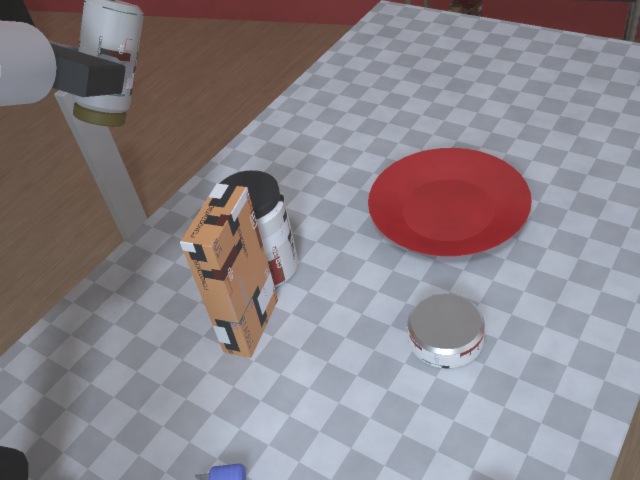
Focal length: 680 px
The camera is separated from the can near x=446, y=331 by seventy-five centimetres.
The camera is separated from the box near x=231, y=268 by seventy-one centimetres.
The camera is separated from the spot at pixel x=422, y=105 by one hundred eleven centimetres.
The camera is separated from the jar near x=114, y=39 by seventy centimetres.
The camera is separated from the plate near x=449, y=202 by ninety-three centimetres.
